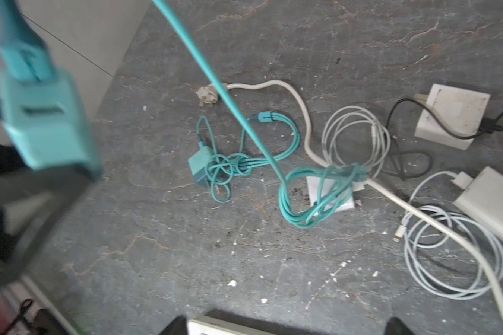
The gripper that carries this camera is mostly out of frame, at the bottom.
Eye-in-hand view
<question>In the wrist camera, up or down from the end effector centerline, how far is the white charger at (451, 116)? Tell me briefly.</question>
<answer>Shift 27 millimeters up to line up.</answer>
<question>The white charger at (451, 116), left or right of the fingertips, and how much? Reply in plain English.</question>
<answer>180 millimeters to the right to line up with the white charger at (451, 116).</answer>
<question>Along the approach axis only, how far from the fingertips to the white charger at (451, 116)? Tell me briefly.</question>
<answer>Roughly 208 millimeters.</answer>
